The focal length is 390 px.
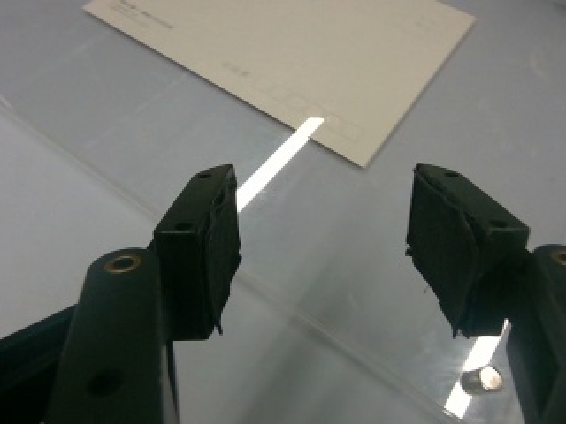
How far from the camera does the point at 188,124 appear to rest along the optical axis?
0.604 ft

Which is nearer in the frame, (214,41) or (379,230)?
(379,230)

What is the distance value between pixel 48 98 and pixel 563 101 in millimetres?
262

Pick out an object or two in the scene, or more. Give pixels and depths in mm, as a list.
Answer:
- stud (483, 378): 129 mm
- card (298, 53): 208 mm

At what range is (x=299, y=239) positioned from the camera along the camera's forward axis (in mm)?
155

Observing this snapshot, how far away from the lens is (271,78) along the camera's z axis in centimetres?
19.8

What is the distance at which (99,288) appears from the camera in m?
0.068

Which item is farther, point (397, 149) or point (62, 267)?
point (397, 149)

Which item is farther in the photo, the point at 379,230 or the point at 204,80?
the point at 204,80

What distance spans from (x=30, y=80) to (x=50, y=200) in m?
0.077

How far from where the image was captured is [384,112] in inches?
7.40

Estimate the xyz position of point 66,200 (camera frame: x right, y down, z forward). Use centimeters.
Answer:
(-9.0, -0.5, 16.3)

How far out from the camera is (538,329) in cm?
6.3

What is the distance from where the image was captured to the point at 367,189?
0.166 metres

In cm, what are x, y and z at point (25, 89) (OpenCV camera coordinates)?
(-12.7, -6.1, 19.5)

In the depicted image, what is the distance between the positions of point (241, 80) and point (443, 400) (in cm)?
16.7

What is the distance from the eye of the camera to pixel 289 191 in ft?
0.545

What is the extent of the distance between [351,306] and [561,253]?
0.081m
